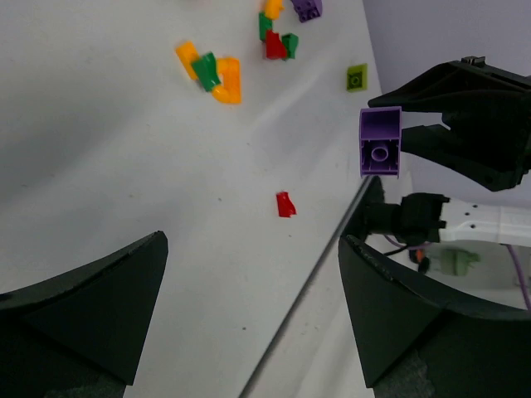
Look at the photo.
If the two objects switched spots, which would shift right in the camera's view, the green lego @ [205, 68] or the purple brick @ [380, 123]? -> the green lego
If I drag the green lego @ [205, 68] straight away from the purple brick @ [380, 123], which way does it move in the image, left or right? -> left
